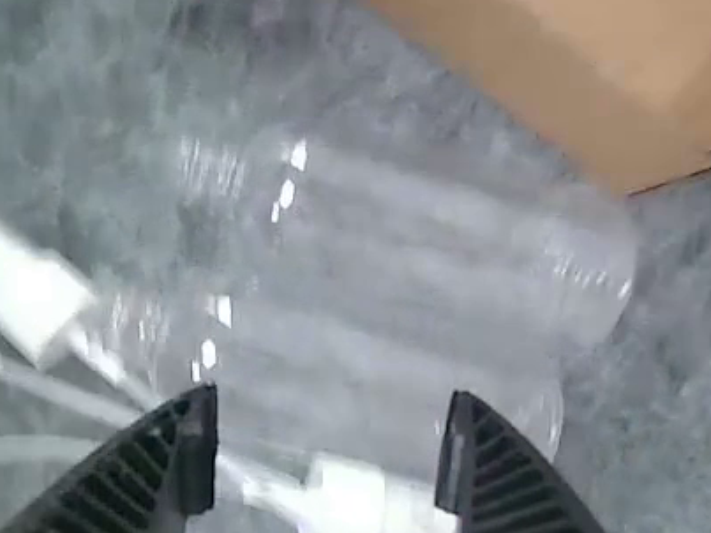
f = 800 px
Of the point at (706, 85) and the point at (487, 521), the one in front from the camera's view is the point at (487, 521).
From the viewpoint of this photo, the point at (304, 415) is 21.9 cm away.
Of the point at (484, 482) and the point at (314, 7), the one farther from the camera is the point at (314, 7).
From the lens, the point at (267, 495) is about 22.0 cm away.
From the viewpoint of this photo, the point at (507, 115) is 23.0 cm away.
